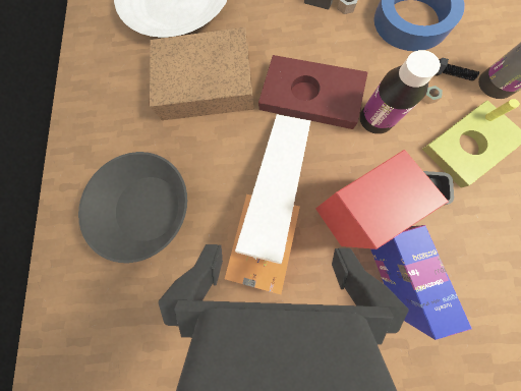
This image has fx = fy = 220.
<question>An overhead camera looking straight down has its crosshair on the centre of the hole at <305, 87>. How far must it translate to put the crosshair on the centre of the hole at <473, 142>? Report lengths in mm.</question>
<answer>220 mm</answer>
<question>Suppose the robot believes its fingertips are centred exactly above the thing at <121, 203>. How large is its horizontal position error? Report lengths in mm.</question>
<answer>175 mm</answer>
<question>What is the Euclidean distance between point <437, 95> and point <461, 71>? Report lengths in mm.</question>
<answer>41 mm</answer>
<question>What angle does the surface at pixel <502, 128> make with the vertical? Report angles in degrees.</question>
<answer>90 degrees</answer>
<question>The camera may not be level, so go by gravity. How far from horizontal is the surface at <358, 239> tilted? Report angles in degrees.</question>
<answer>90 degrees</answer>
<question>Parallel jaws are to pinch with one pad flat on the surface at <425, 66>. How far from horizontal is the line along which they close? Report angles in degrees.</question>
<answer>90 degrees</answer>
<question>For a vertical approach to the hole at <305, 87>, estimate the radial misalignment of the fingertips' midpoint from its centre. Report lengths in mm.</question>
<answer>216 mm</answer>
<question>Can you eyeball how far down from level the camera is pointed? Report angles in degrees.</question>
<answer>78 degrees</answer>
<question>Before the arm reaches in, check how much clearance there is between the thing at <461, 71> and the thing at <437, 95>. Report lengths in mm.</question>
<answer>20 mm</answer>
